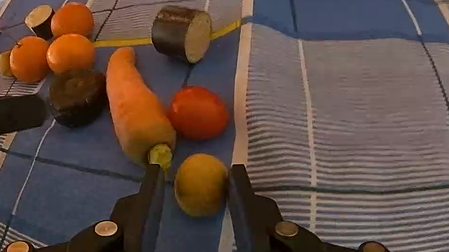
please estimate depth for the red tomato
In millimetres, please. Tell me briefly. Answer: Approximately 148 mm.
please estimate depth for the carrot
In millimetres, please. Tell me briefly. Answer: Approximately 141 mm.
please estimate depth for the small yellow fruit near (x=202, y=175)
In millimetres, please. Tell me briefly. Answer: Approximately 123 mm.
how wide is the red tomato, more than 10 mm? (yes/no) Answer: Yes.
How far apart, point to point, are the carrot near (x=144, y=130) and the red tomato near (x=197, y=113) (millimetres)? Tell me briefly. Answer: Best guess: 28 mm.
